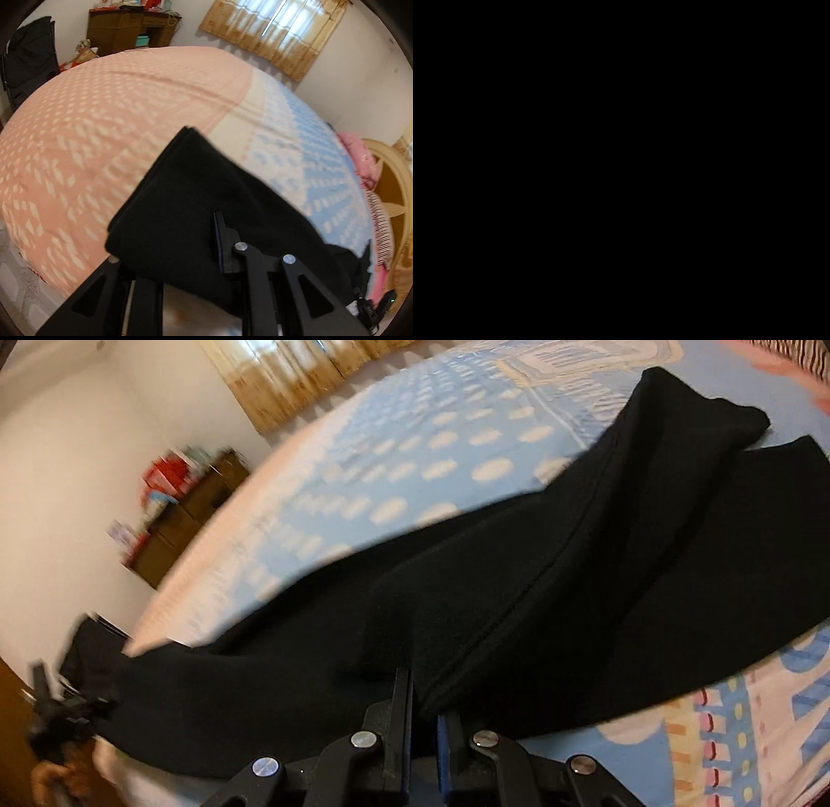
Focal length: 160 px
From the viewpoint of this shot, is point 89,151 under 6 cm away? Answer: No
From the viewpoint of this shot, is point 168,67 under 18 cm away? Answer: No
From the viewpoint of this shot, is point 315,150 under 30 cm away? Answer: No
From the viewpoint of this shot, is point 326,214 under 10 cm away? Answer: No
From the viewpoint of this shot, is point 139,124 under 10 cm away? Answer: No
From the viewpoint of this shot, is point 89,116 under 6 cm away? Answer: No
